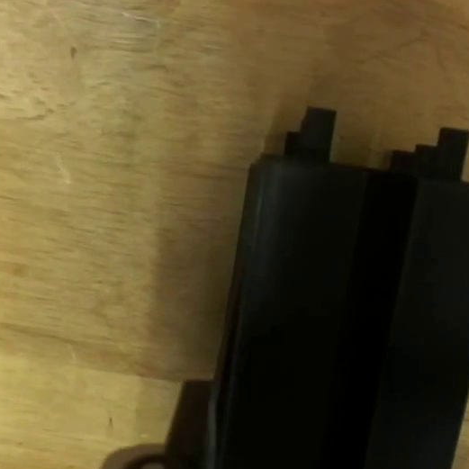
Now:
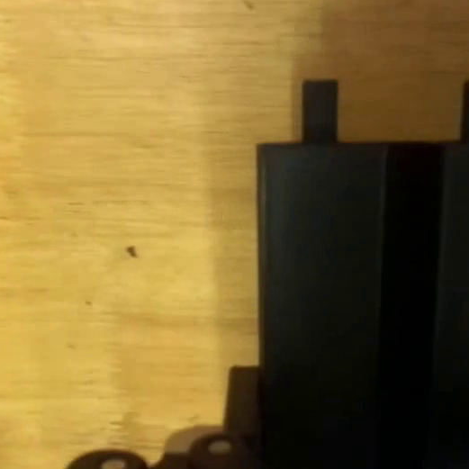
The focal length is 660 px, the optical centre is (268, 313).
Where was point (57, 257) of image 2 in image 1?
out of view
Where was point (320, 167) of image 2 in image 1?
moved
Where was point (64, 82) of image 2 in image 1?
out of view
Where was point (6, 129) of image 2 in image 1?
out of view
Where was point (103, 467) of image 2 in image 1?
on the gripper
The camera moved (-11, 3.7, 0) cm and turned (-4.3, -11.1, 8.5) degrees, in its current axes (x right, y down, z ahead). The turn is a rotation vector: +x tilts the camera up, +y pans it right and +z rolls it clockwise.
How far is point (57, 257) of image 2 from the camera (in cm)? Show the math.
Same point in image 1: out of view, so can't triangulate
Depth ≈ 25.2 cm
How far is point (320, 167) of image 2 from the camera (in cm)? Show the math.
Same point in image 1: it moved, so can't triangulate
Depth ≈ 14.6 cm
